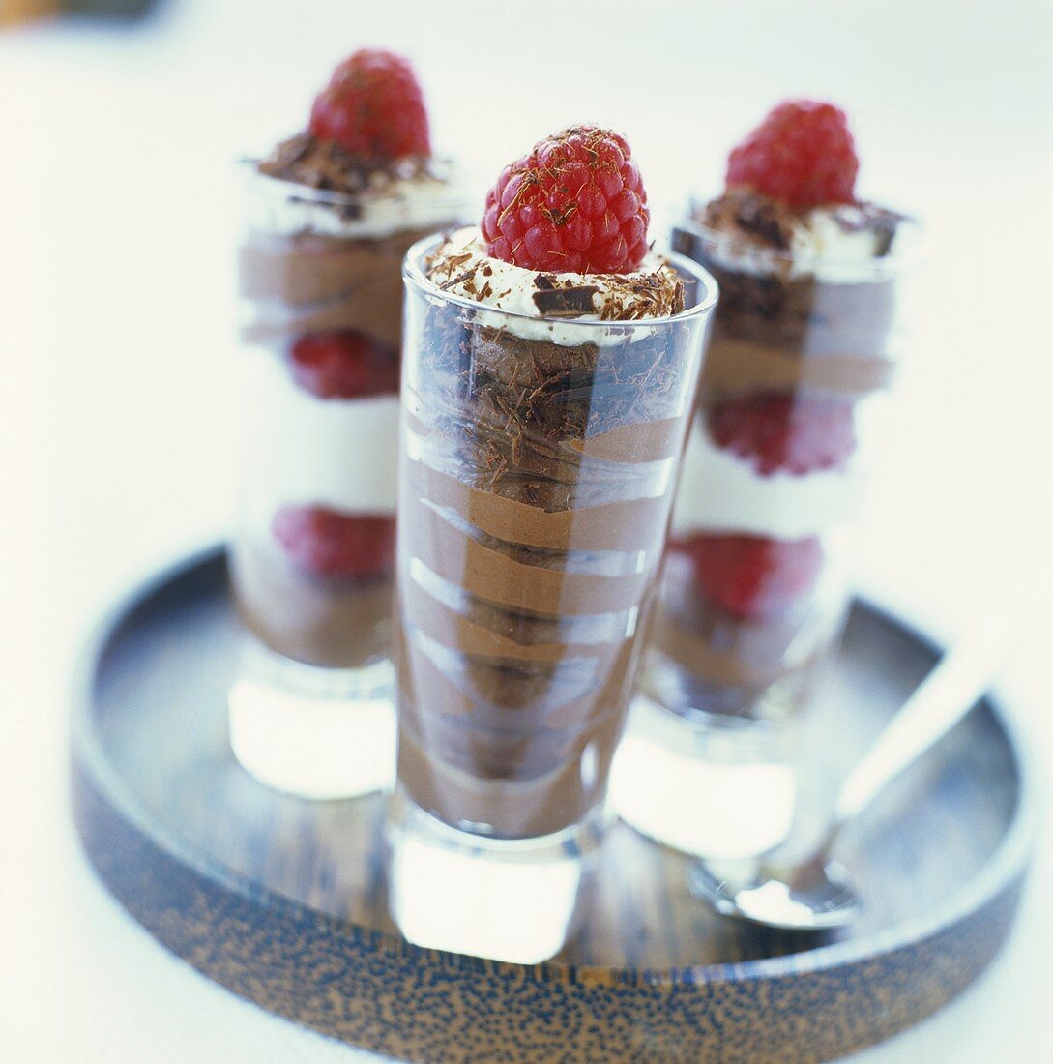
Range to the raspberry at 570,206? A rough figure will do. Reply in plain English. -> Seen from the camera, the raspberry at 570,206 lies at a depth of 0.28 meters.
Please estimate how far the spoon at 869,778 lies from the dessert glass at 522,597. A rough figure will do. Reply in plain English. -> The straight-line distance between the spoon at 869,778 and the dessert glass at 522,597 is 0.10 meters.
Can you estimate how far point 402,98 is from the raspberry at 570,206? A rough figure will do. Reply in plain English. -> The vector from the raspberry at 570,206 to point 402,98 has a length of 0.07 meters.
